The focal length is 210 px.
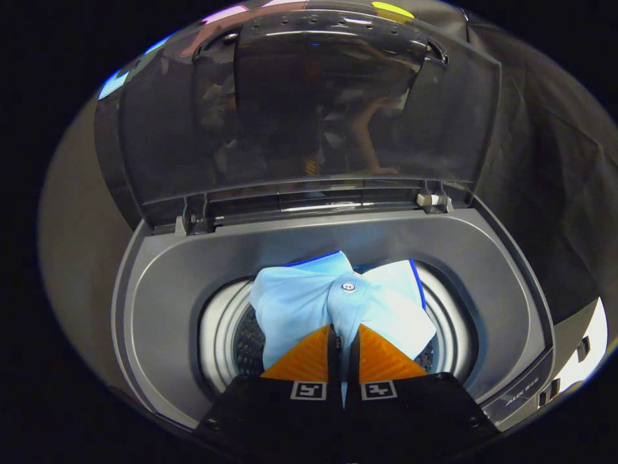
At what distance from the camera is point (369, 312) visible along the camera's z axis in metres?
0.13

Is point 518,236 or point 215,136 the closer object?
point 215,136

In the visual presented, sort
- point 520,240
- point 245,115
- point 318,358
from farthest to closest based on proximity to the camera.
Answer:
point 520,240 > point 245,115 > point 318,358

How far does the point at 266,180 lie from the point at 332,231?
78 millimetres

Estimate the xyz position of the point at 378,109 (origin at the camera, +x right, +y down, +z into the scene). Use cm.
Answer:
(5.0, -11.5, 13.6)

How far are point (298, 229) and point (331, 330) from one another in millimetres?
98

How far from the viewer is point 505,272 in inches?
5.21

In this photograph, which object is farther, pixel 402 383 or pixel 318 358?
pixel 318 358

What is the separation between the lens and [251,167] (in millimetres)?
166

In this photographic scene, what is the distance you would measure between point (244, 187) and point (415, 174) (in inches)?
6.27

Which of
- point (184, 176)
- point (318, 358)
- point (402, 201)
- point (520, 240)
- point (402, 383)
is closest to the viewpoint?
point (402, 383)

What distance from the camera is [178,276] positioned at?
177 millimetres

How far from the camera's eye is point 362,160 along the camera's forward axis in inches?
6.66

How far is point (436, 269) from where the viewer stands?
221 millimetres

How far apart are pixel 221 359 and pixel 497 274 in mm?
297

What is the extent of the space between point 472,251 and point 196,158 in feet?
0.94

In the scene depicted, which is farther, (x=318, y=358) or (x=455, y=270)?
(x=455, y=270)

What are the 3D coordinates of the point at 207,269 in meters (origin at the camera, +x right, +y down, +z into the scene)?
(-0.106, 0.041, 0.196)

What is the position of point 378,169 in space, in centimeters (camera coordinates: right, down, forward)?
(6.0, -6.5, 17.5)

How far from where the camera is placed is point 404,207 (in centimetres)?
19.3

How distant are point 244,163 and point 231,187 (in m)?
0.03

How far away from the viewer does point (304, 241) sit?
0.631 ft

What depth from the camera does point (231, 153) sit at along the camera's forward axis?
0.15 meters
